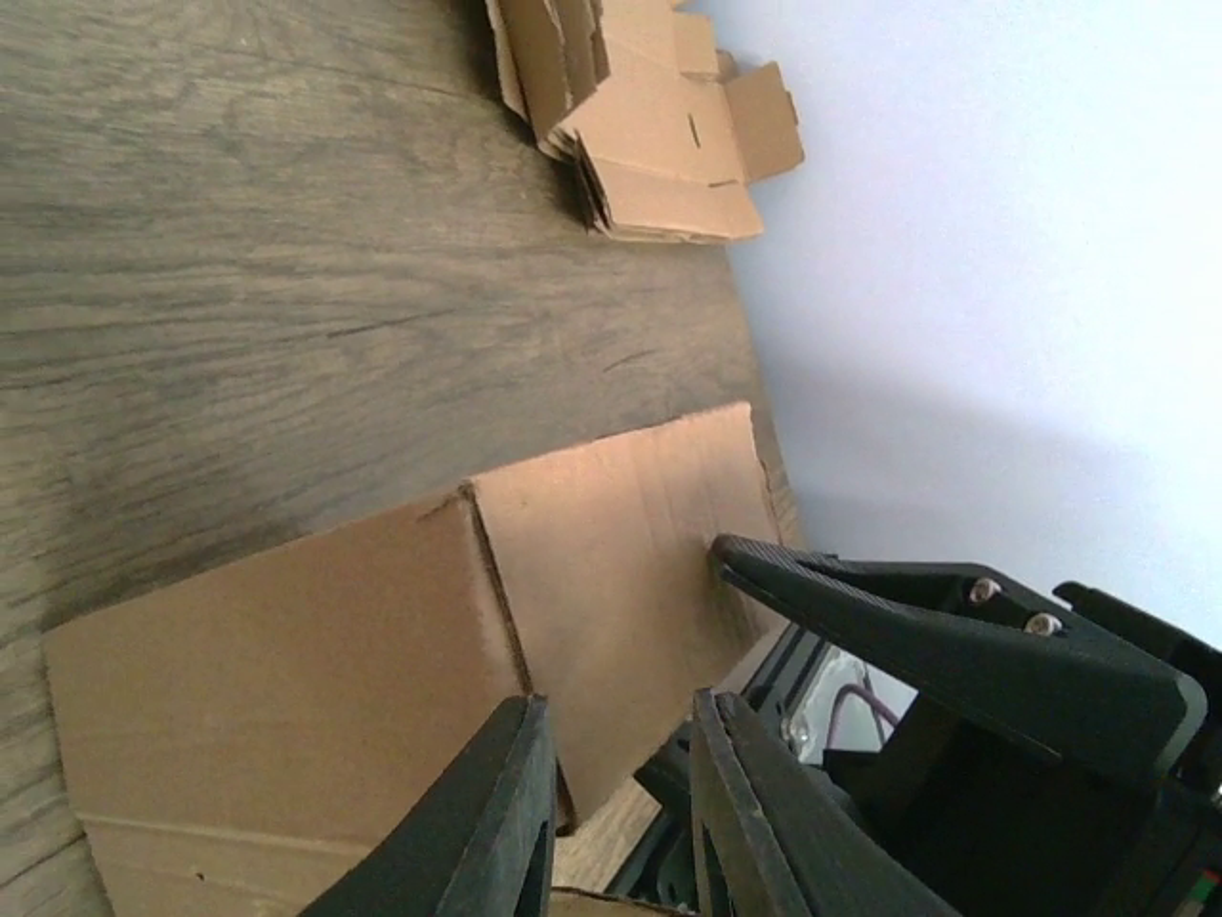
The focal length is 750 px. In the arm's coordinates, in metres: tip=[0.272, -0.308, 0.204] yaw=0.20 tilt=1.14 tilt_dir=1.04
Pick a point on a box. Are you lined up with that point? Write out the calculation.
Box: at (256, 715)
Where the gripper would land if lowered straight down: (365, 731)
Offset right in the picture ~ 0.000 m
Offset up in the picture ~ 0.002 m
Picture right, in the arm's axes = (cos(yaw), sin(yaw)) = (cos(0.20), sin(0.20)) = (0.980, 0.199)
Picture up, in the arm's axes = (-sin(yaw), cos(yaw)) = (-0.199, 0.980)
Move = offset right * picture right + offset up * picture up = 0.000 * (0.980, 0.199) + 0.002 * (-0.199, 0.980) = (0.000, 0.002) m
Target = tip + move = (0.272, -0.308) + (0.000, 0.002) = (0.272, -0.306) m
Length of the move = sqrt(0.000**2 + 0.002**2) = 0.002 m
Lined up (within 0.02 m)? 0.002 < 0.02, so yes
